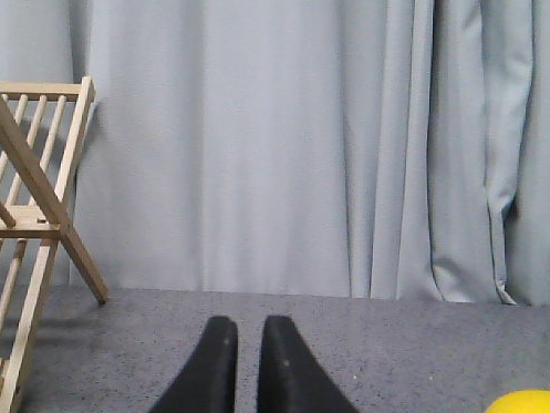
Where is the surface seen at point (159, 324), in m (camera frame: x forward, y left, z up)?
(0.620, 0.131, -0.135)

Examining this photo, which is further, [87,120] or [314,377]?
[87,120]

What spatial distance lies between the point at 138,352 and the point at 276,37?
39.2 cm

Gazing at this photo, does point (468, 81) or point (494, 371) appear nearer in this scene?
point (494, 371)

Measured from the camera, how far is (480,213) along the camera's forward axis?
0.677 metres

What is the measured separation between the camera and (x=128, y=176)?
26.88 inches

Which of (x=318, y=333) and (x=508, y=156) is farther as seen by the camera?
(x=508, y=156)

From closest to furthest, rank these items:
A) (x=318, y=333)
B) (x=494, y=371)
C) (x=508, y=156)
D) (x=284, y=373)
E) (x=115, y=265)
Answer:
(x=284, y=373)
(x=494, y=371)
(x=318, y=333)
(x=508, y=156)
(x=115, y=265)

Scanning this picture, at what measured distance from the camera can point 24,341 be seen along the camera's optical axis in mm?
443

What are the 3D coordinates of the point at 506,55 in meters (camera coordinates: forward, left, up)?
(0.647, -0.267, 0.174)

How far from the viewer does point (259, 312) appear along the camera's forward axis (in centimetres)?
66.4

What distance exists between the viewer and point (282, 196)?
27.36 inches

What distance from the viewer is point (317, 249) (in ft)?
2.329

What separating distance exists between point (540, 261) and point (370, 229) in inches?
8.17

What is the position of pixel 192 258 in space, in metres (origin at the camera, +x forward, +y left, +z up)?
(0.725, 0.111, -0.069)

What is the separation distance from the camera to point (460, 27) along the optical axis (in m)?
0.631

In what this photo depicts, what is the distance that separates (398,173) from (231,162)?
212mm

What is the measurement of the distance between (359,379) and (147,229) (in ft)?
1.092

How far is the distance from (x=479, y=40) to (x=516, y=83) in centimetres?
6.5

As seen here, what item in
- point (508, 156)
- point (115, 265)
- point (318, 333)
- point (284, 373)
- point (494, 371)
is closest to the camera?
point (284, 373)

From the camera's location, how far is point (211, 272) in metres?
0.733

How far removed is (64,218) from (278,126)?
0.945 feet

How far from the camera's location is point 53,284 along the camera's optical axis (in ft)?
2.378
